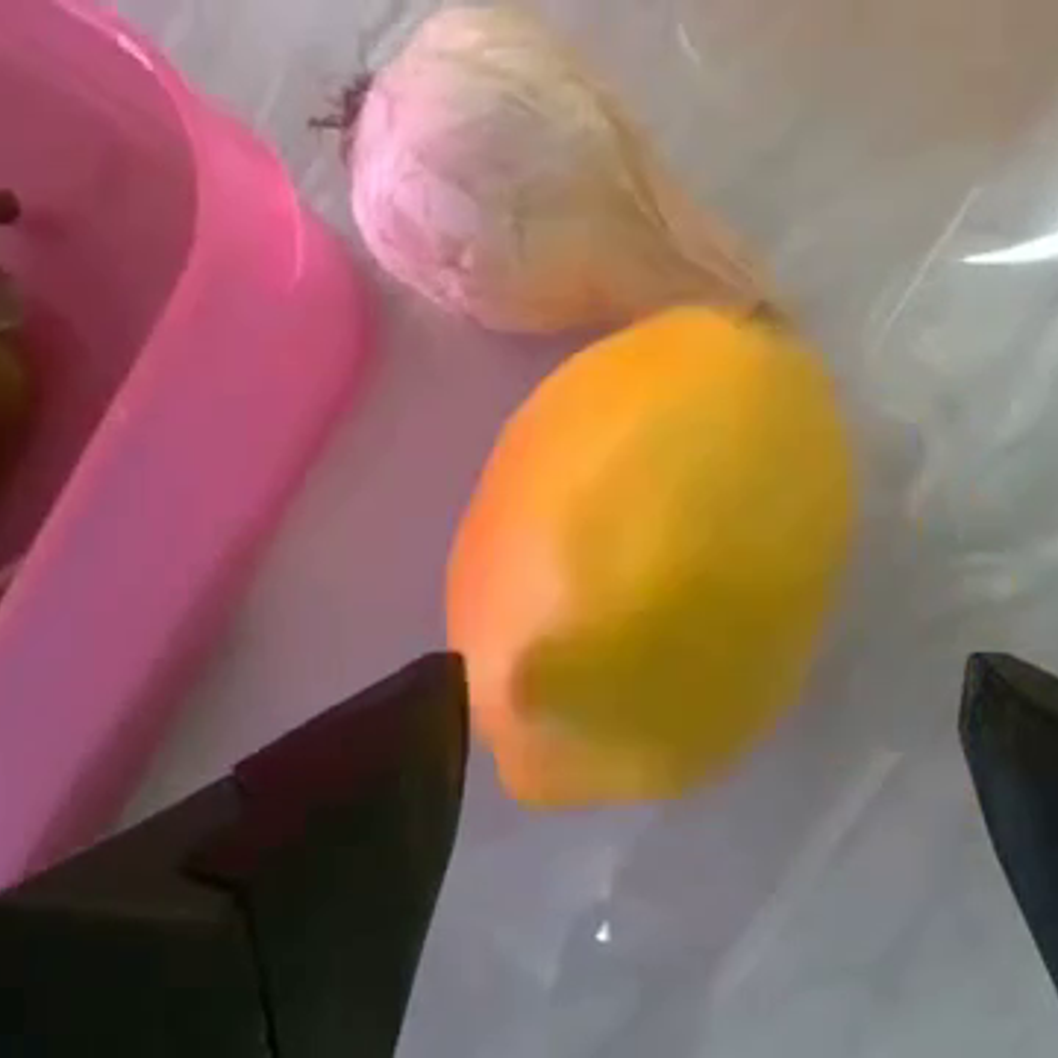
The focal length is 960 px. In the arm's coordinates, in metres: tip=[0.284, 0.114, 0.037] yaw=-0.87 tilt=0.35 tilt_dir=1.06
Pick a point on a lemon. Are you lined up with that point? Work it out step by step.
Lemon: pixel (650, 559)
Going straight down, the gripper lands at: (732, 687)
Gap right in the image: about -0.008 m
Gap up in the image: about 0.016 m
Image right, in the arm's axes = (cos(yaw), sin(yaw)) = (cos(-0.87), sin(-0.87)) = (0.645, -0.764)
Image up, in the arm's axes = (-sin(yaw), cos(yaw)) = (0.764, 0.645)
Move = gap right * image right + gap up * image up = -0.008 * (0.645, -0.764) + 0.016 * (0.764, 0.645) = (0.007, 0.016) m
Target = tip + move = (0.284, 0.114) + (0.007, 0.016) = (0.291, 0.130) m
Distance to move = sqrt(0.007^2 + 0.016^2) = 0.017 m
Lined up (within 0.02 m)? 0.017 < 0.02, so yes
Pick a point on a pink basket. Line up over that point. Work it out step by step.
Pink basket: pixel (136, 504)
Going straight down, the gripper lands at: (732, 687)
Gap right in the image: about -0.071 m
Gap up in the image: about 0.023 m
Image right, in the arm's axes = (cos(yaw), sin(yaw)) = (cos(-0.87), sin(-0.87)) = (0.645, -0.764)
Image up, in the arm's axes = (-sin(yaw), cos(yaw)) = (0.764, 0.645)
Move = gap right * image right + gap up * image up = -0.071 * (0.645, -0.764) + 0.023 * (0.764, 0.645) = (-0.028, 0.069) m
Target = tip + move = (0.284, 0.114) + (-0.028, 0.069) = (0.256, 0.183) m
Distance to move = sqrt((-0.028)^2 + 0.069^2) = 0.074 m
Lined up to begin with (within 0.02 m)? 0.074 >= 0.02, so no
